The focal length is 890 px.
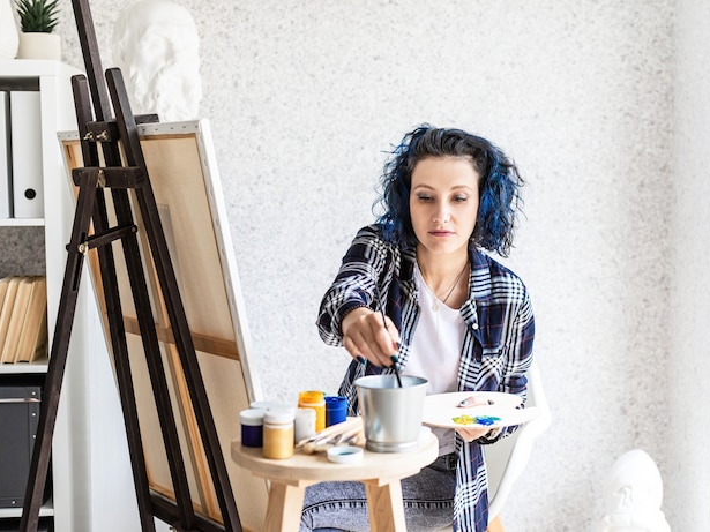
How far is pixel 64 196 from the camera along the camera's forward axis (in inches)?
91.7

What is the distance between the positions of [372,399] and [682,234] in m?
1.72

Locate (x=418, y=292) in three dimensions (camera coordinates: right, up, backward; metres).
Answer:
(0.14, -0.06, -1.91)

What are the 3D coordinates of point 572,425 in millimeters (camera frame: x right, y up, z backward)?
(686, -504, -2808)

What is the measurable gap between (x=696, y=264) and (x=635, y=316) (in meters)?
0.28

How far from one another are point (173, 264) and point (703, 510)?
172 centimetres

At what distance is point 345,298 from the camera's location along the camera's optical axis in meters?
1.66

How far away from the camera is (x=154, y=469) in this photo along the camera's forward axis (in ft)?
6.97

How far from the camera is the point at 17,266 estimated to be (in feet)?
8.71

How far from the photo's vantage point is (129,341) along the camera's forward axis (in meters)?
2.08

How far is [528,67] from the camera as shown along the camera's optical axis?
8.84 ft

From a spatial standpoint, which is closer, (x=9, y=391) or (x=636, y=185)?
(x=9, y=391)

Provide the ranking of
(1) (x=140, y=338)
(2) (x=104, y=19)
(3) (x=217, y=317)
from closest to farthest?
(3) (x=217, y=317)
(1) (x=140, y=338)
(2) (x=104, y=19)

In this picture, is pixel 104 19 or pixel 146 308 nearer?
pixel 146 308

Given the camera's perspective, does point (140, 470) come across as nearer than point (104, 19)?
Yes

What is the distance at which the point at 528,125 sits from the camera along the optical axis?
2708 mm

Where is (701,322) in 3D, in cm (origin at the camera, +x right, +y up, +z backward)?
(100, -16, -258)

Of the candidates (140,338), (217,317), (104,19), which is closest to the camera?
(217,317)

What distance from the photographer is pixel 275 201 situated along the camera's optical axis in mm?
2673

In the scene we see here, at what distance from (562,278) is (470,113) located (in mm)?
587

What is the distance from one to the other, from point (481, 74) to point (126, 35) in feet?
3.55

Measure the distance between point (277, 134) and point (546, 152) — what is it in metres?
0.82

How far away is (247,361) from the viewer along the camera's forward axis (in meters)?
1.60
